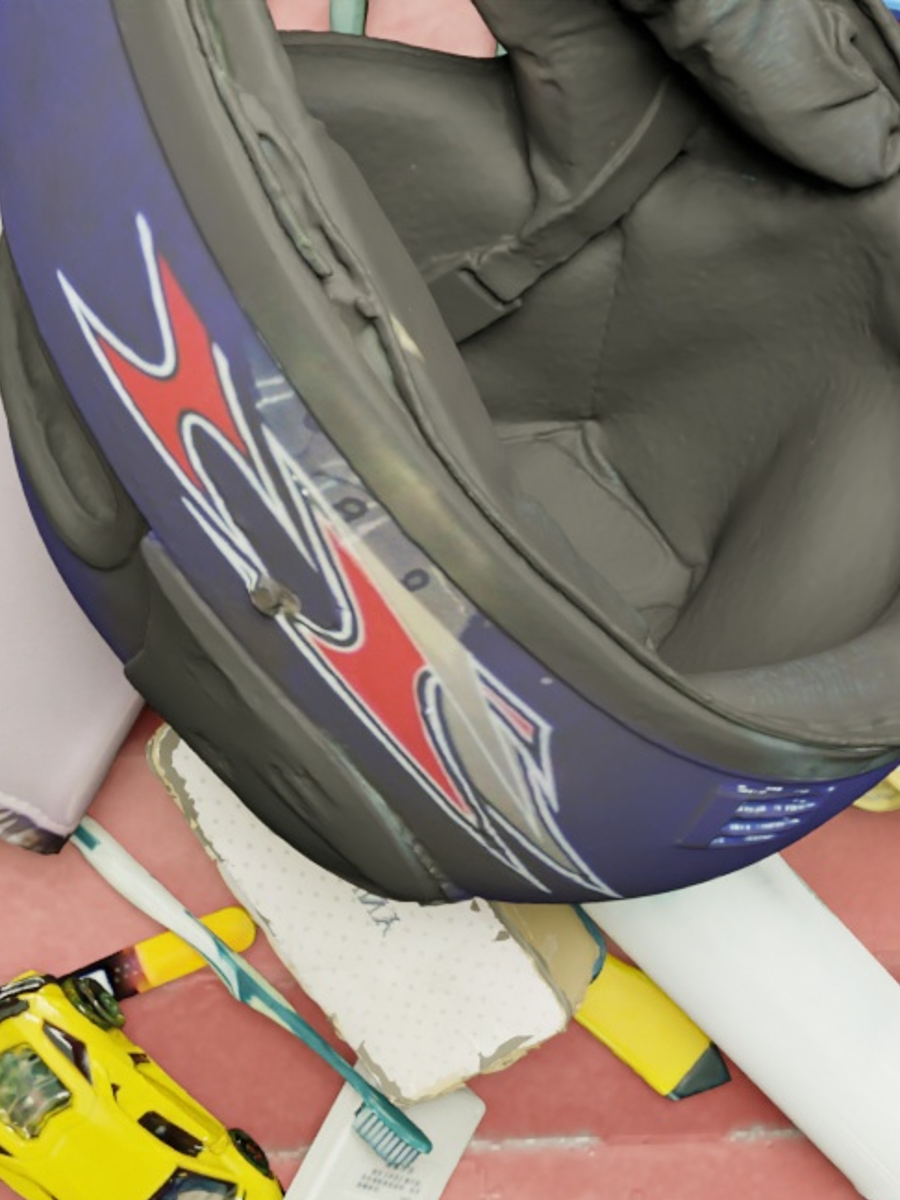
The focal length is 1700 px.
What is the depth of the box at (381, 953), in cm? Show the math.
Edges: (146, 757), (599, 957)
True span ≈ 17.8 cm
Span in pixels = √((599 − 146)² + (957 − 757)²) = 495 px
Depth = focal length × true span ÷ span in pixels = 1700 × 17.8 ÷ 495 = 61.1 cm
